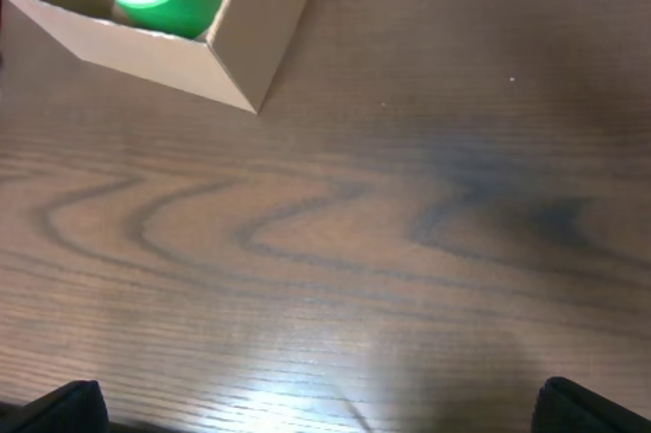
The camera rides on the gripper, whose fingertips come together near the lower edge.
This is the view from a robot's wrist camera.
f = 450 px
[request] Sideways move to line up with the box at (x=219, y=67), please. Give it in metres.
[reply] Best guess: 0.07 m to the left.
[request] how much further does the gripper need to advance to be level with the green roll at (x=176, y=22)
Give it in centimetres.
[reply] 31 cm or so.
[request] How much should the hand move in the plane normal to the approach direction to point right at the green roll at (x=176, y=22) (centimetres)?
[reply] Go 11 cm to the left and 9 cm up.
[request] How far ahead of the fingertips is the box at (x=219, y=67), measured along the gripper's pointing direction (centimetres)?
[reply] 26 cm from the fingertips.
